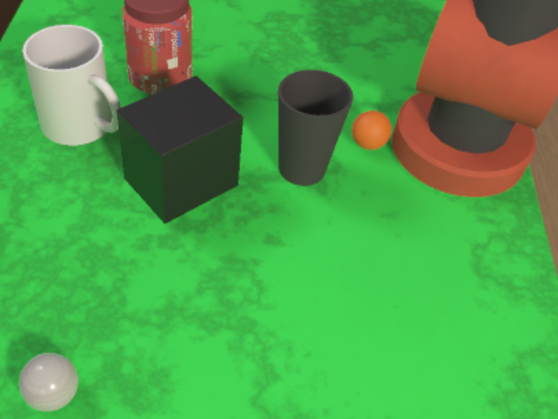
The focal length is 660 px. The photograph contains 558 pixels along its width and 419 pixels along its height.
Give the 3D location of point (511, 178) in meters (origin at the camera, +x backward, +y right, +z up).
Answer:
(-0.664, 0.224, 0.029)

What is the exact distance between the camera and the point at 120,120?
22.89 inches

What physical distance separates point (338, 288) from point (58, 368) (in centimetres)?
24.7

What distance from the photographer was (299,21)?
0.853 meters

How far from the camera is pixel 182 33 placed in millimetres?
684

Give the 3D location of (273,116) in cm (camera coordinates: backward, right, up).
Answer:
(-72.7, -0.7, 10.1)

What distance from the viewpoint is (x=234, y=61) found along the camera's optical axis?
0.786m

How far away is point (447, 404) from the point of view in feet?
1.704

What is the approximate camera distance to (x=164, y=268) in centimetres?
57.7

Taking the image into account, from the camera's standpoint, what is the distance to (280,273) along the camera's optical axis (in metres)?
0.587

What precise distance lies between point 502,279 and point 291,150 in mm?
221

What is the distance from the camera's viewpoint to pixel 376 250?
2.020 feet

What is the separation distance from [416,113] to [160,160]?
285mm

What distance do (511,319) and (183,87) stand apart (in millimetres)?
352
